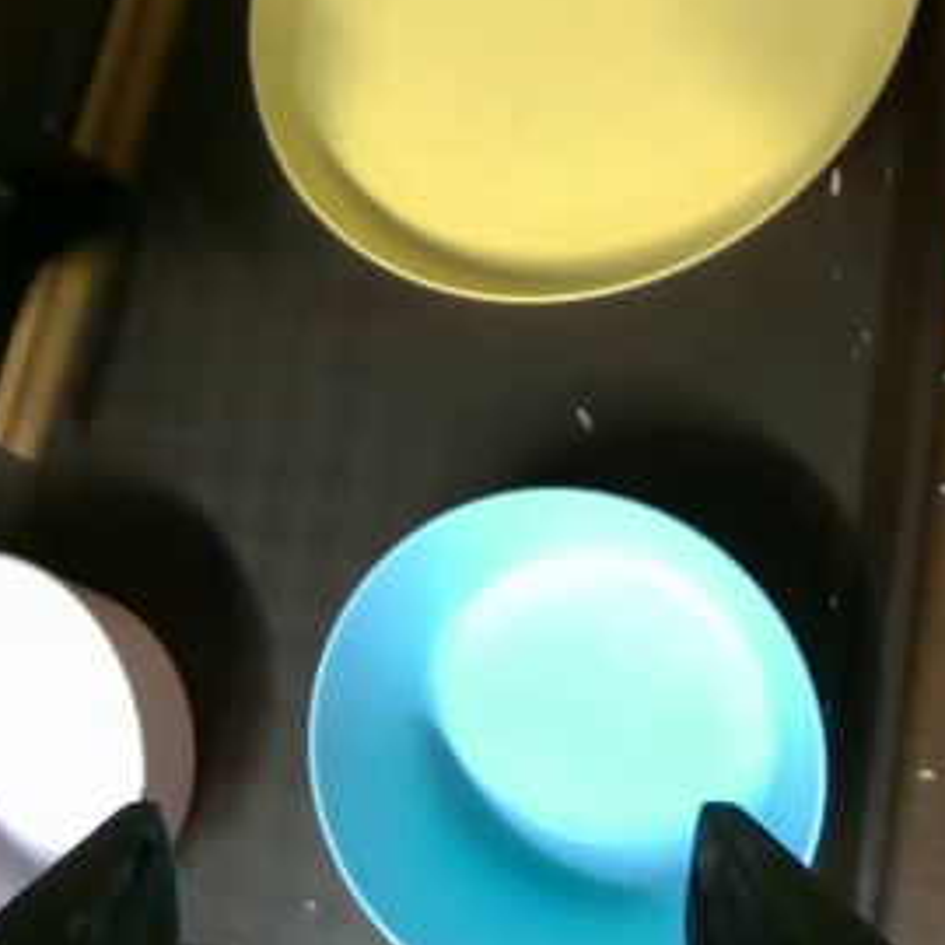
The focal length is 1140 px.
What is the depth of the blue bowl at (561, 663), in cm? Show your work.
Physical size ≈ 12.6 cm
Edges: (386, 937), (733, 562)
Apparent size = √((733 − 386)² + (937 − 562)²) = 511 px
Depth = focal length × physical size / apparent size = 1140 × 12.6 / 511 = 28.1 cm
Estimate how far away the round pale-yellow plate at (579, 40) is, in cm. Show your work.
Physical size ≈ 17.5 cm
Edges: (253, 80), (883, 80)
Apparent size = 883 − 253 = 630 px
Depth = focal length × physical size / apparent size = 1140 × 17.5 / 630 = 31.7 cm
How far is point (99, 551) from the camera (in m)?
0.362
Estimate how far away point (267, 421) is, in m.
0.346
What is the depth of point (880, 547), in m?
0.283
